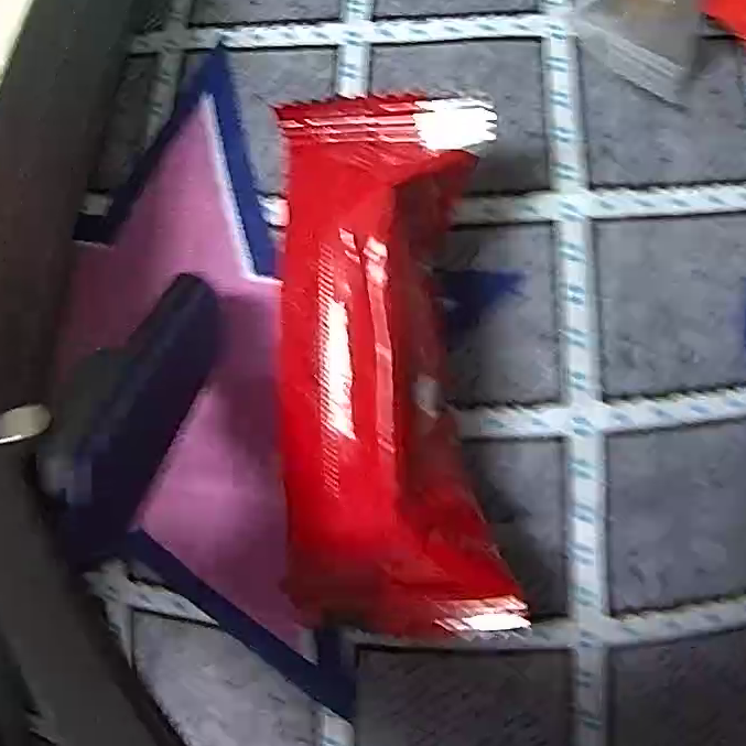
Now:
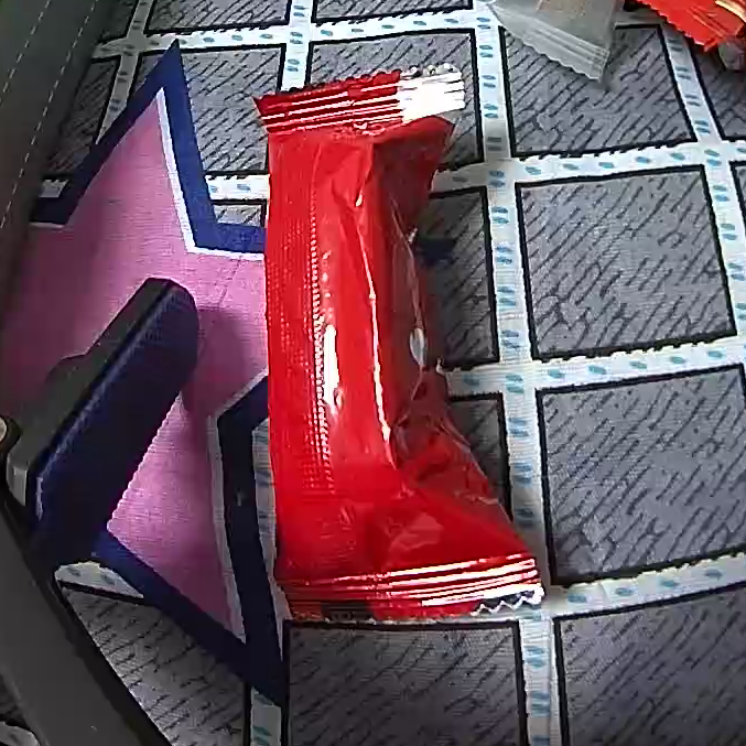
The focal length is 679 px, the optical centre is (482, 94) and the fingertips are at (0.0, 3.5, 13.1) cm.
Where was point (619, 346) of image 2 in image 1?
[681, 390]
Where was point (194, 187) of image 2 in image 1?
[251, 210]
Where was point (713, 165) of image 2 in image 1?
out of view
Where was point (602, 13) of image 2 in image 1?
[683, 28]
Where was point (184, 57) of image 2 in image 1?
[231, 58]
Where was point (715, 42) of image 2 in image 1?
out of view
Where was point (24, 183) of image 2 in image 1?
[67, 195]
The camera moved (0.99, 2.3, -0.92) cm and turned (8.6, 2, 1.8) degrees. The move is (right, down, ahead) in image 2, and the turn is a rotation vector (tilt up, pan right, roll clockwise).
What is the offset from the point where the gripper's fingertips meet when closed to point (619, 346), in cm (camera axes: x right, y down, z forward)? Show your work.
Match in image 1: (681, 390)
Lens distortion: too large to triangulate
Depth by eye ~ 10.6 cm
Right of the camera ~ 2.3 cm
Down from the camera ~ 4.2 cm
From the fingertips = (right, down, depth) - fingertips = (2.3, 4.2, 10.6) - (0.0, 3.5, 13.1) = (2.3, 0.7, -2.5) cm
Between the fingers? maybe
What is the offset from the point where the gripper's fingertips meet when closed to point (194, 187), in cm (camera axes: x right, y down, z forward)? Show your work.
Match in image 1: (251, 210)
Lens distortion: noticeable, but triangulation still works here
Corrected for the turn = (251, 210) rotated by (-8.6, -2, -1.8) degrees = (220, 329)
Shift in y = 329 - 187 = 142 px
Pixels from centre = 329 - 94 = 235 px
Depth = (focal length * move down - pixels from centre * move ahead) / shift = (679 * 2.3 - 235 * (-0.92)) / 142 = (1561.7 - (-216.2)) / 142 = 1777.9 / 142 = 12.5 cm
Right of the camera ~ -5.7 cm
Down from the camera ~ 1.8 cm
From the fingertips = (right, down, depth) - fingertips = (-5.7, 1.8, 12.5) - (0.0, 3.5, 13.1) = (-5.7, -1.7, -0.6) cm
Between the fingers? no
